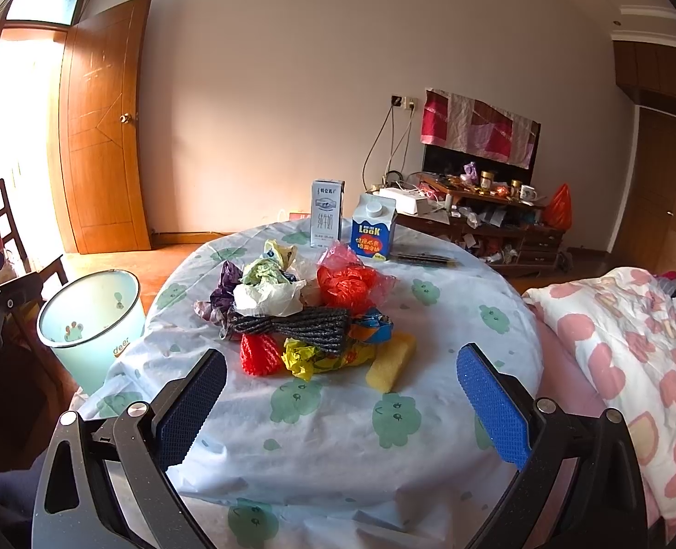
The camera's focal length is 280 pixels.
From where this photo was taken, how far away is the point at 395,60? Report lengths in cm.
About 142.3 cm

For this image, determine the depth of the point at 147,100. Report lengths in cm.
About 133.4 cm

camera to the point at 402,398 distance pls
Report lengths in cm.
About 25.5 cm

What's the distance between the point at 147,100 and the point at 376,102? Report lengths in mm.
About 1563 mm

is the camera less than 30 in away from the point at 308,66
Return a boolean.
False

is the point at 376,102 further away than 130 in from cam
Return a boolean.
False

